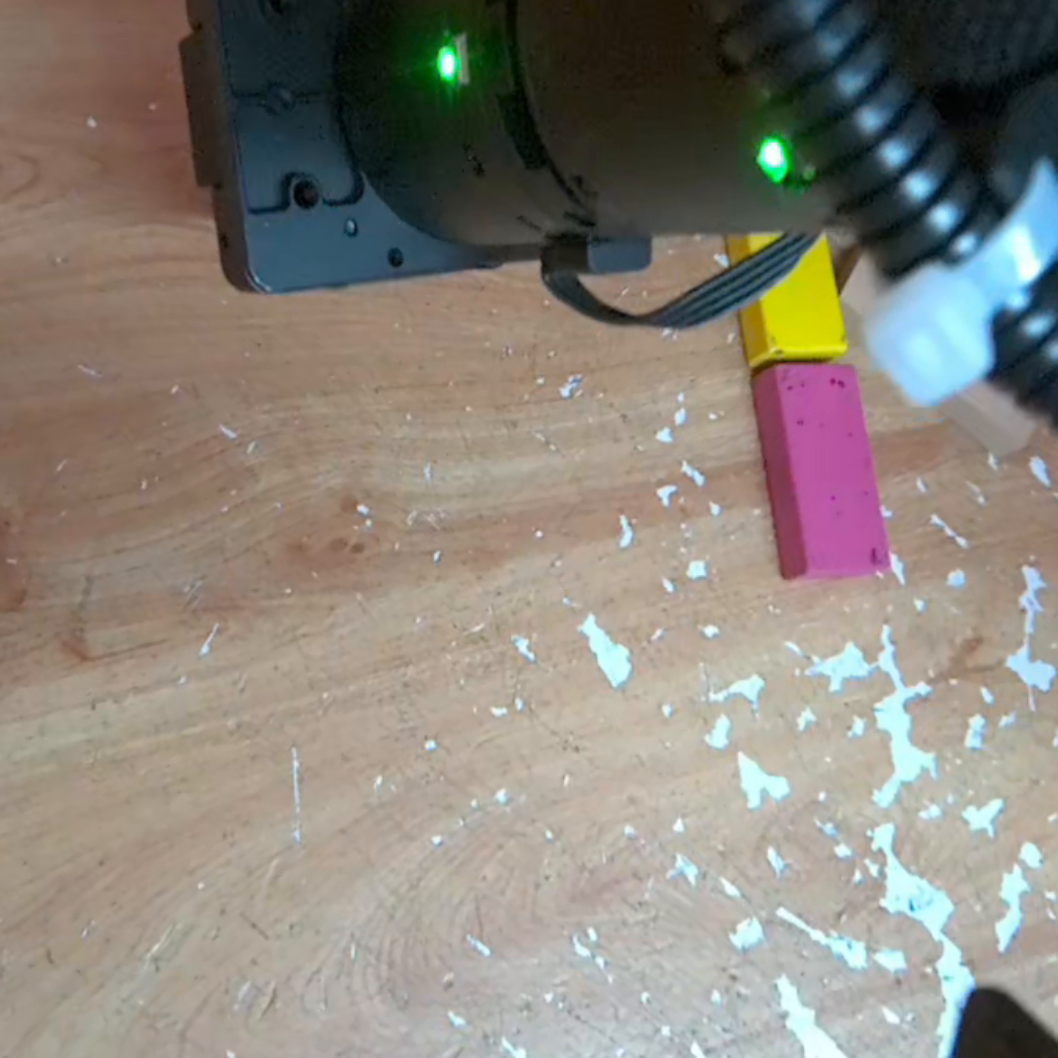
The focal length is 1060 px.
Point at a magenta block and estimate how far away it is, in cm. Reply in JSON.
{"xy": [817, 452], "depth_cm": 31.8}
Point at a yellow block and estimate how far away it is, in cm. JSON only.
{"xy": [797, 320], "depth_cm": 32.8}
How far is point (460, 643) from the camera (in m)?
0.290
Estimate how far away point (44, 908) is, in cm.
25.0
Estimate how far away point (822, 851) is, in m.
0.300
